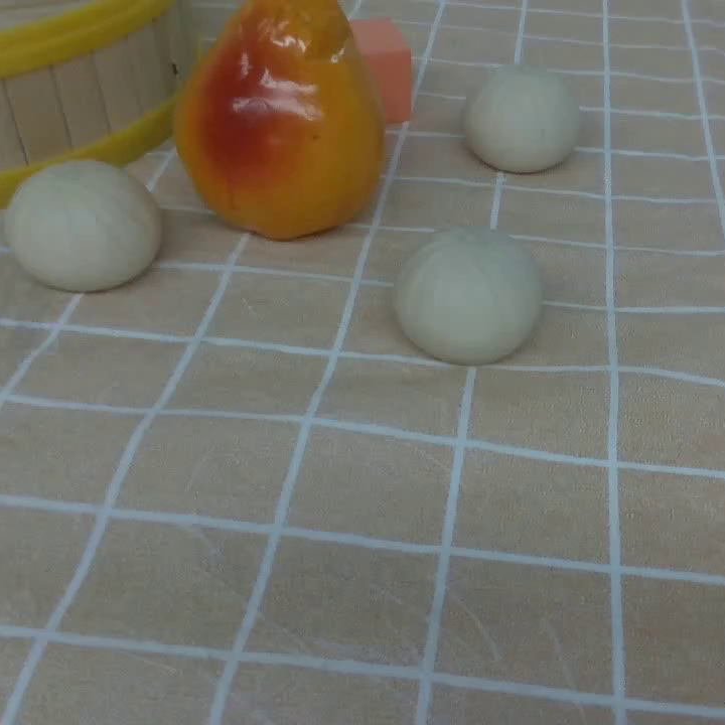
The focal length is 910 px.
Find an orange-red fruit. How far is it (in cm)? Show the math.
Location: (279, 122)
Opposite edges: (191, 76), (386, 152)
Span in pixels = √((386 - 191)² + (152 - 76)²) = 209 px
Physical span ≈ 7.7 cm
Distance = focal length × physical span / span in pixels = 910 × 7.7 / 209 = 33.5 cm
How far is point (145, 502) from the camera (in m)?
0.266
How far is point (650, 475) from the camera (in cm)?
28.5
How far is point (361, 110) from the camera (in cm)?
34.2
